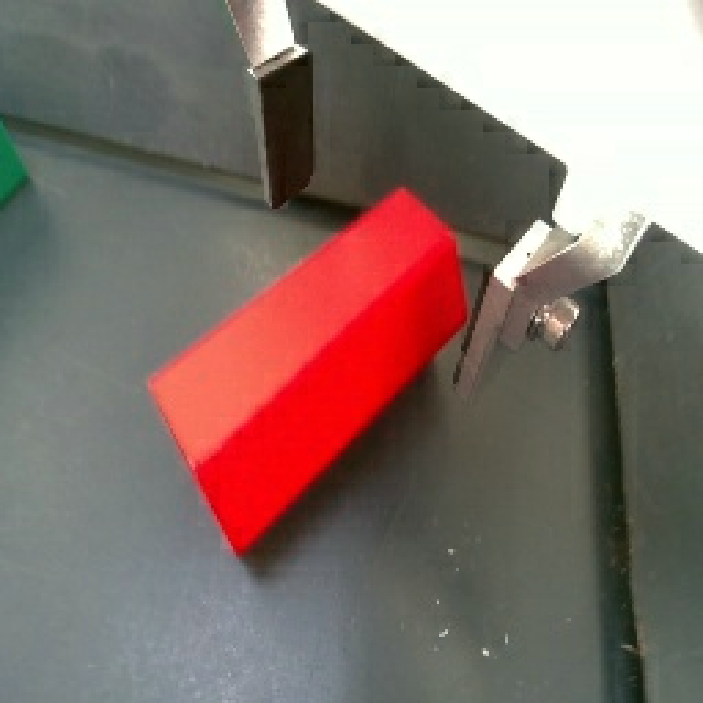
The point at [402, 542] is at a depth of 0.144 m.
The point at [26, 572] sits 0.138 m from the camera.
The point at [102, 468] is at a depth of 0.155 m.
